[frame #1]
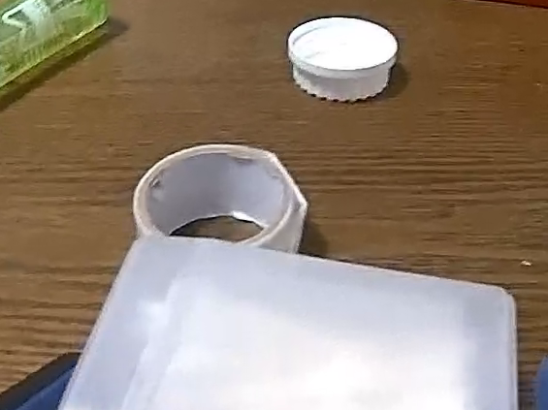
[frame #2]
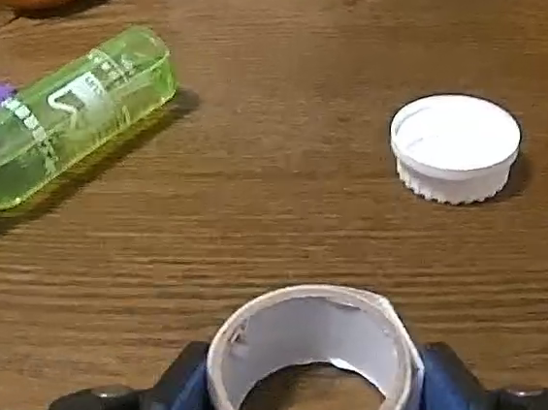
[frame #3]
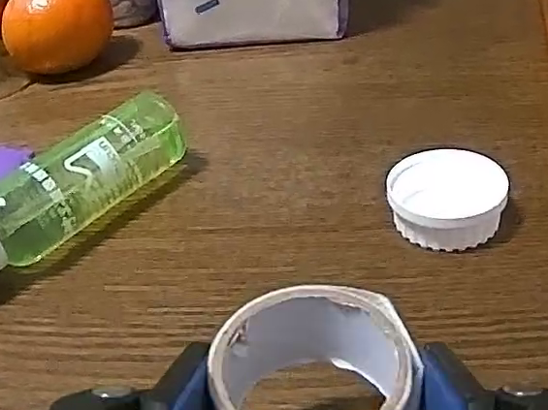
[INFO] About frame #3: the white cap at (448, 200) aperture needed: 4 cm
